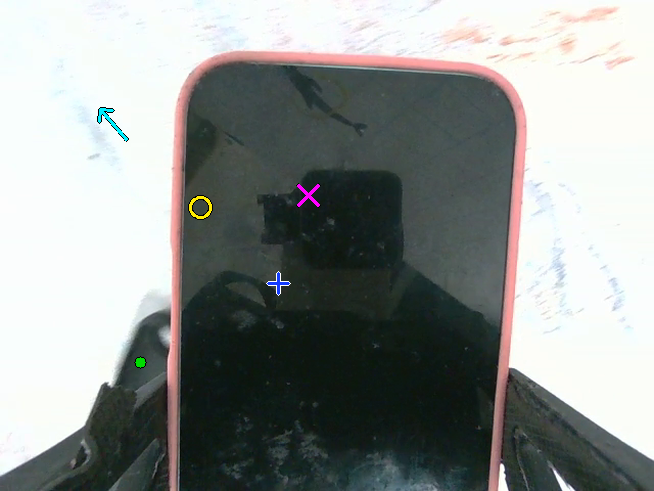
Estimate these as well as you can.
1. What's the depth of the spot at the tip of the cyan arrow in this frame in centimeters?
18.3
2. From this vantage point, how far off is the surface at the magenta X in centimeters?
8.4
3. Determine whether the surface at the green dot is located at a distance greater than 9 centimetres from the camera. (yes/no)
yes
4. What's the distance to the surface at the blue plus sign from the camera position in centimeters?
8.5
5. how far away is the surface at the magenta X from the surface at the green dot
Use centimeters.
17.0
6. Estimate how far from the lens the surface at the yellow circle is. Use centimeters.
8.3
